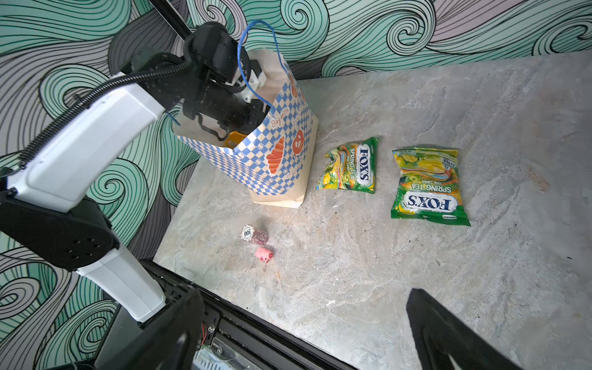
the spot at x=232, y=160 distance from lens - 39 centimeters
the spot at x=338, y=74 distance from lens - 72 centimeters
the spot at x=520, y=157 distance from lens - 42 centimeters
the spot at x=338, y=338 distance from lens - 42 centimeters
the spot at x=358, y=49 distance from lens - 63 centimeters
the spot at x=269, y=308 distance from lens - 50 centimeters
